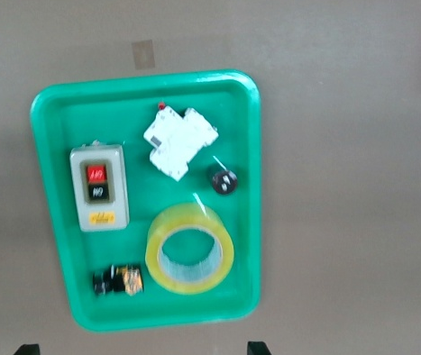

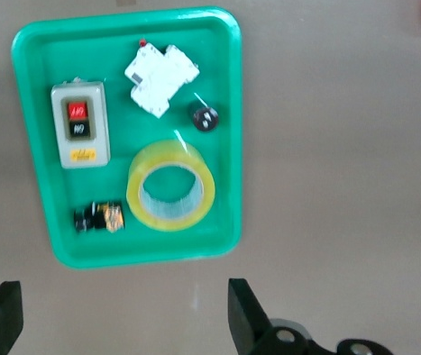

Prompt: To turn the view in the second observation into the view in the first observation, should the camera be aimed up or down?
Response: up

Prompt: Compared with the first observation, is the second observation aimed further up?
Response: no

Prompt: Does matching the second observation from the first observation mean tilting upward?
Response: no

